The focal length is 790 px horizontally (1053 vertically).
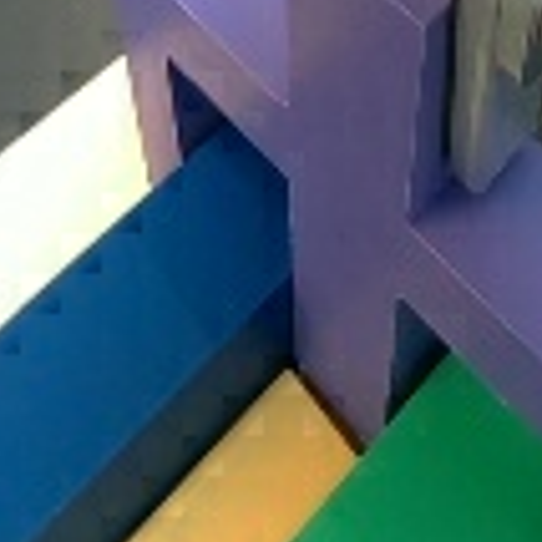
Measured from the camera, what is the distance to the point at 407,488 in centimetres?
16.1

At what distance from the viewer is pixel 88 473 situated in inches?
6.68

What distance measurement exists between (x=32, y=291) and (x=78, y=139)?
0.130 ft

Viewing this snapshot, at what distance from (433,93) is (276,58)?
0.161 feet

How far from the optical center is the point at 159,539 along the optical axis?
18.7 cm

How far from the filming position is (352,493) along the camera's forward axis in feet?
0.530

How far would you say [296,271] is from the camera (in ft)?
0.614

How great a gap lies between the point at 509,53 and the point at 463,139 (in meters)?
0.020

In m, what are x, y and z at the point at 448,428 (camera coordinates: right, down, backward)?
(0.038, 0.025, -0.165)

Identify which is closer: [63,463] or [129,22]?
[63,463]

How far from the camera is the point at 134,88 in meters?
0.224

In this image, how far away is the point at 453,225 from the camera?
0.474 ft

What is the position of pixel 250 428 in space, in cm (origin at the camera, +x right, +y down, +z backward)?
(-0.4, 2.9, -19.6)

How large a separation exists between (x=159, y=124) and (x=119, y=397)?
67mm

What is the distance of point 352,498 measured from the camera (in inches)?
6.33

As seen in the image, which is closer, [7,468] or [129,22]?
[7,468]

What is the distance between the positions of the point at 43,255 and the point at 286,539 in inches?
3.60

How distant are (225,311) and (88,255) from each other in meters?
0.034

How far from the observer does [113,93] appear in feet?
0.808

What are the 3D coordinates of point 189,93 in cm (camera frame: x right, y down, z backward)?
(-2.0, -3.4, -20.7)
